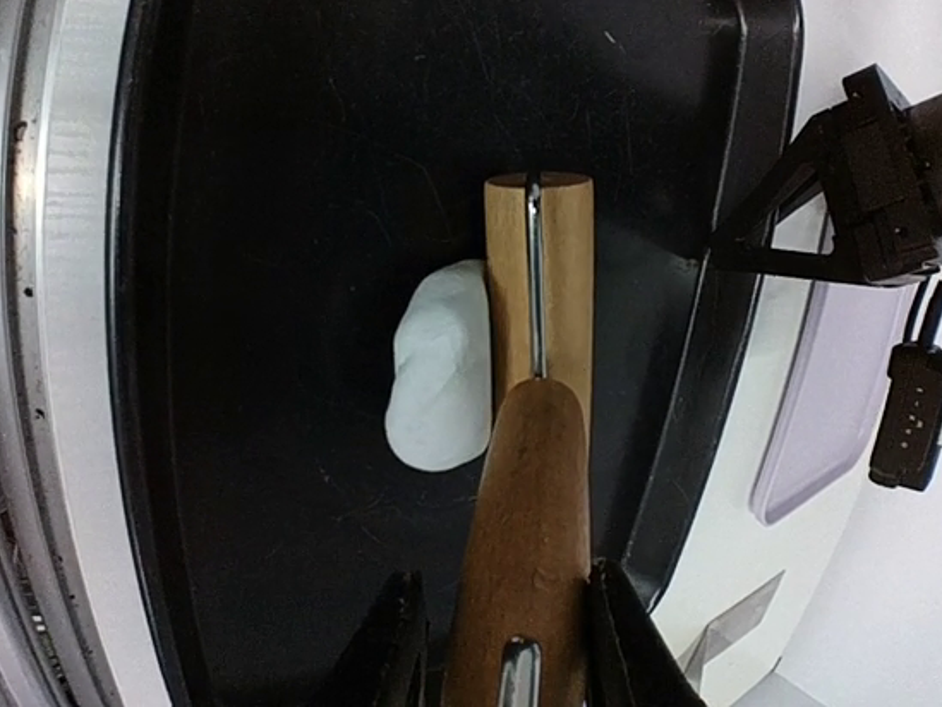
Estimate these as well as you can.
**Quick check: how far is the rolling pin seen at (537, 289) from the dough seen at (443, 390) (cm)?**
roughly 3.8 cm

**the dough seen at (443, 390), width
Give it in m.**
Around 0.027 m across.

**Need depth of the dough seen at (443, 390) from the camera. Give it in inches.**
Maybe 6.2 in.

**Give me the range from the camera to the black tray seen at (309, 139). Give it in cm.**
Estimated at 14.3 cm.

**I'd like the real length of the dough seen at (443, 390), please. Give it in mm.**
About 59 mm.

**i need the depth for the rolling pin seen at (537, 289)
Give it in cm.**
Approximately 15.4 cm.

